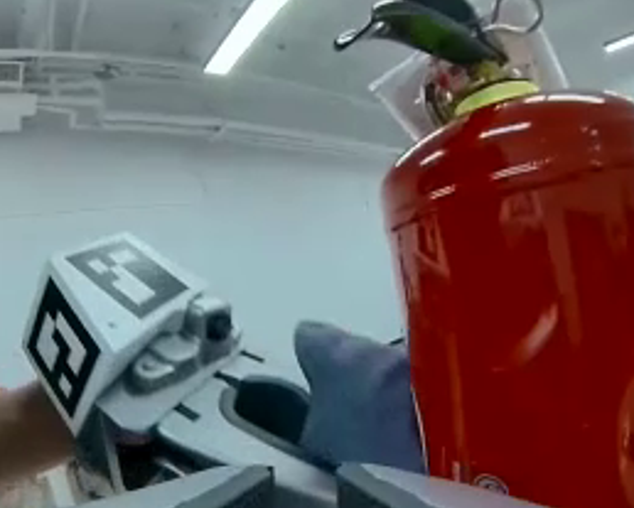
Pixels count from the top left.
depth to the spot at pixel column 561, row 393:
9.7 cm
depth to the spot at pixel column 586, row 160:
9.7 cm
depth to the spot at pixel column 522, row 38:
15.3 cm
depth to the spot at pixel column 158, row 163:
342.7 cm
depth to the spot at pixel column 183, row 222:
348.2 cm
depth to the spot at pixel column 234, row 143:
397.3 cm
